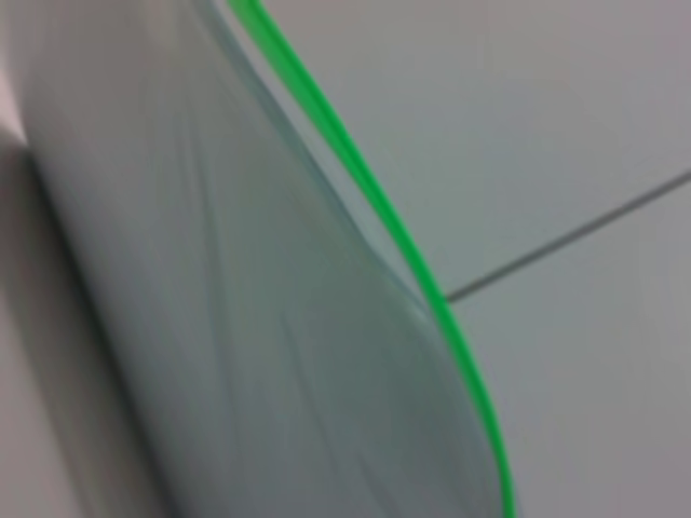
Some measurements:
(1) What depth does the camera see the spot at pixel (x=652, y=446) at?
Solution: Roughly 15 inches
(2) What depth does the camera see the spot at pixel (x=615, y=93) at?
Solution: Roughly 16 inches
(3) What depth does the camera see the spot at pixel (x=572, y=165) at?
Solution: Roughly 16 inches
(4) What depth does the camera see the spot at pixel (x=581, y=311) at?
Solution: Roughly 15 inches
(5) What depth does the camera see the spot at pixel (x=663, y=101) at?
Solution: Roughly 16 inches
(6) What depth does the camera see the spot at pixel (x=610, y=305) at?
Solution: Roughly 15 inches
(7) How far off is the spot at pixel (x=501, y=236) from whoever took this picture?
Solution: Roughly 15 inches
